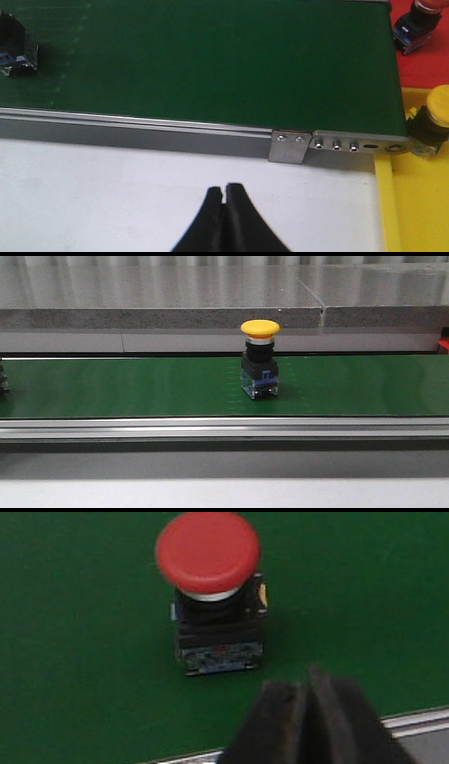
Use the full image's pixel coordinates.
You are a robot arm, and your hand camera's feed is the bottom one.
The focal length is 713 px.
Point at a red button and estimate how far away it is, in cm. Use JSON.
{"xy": [209, 553], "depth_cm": 26.0}
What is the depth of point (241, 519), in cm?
27.0
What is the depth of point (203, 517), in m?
0.269
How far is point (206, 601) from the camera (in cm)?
27.0
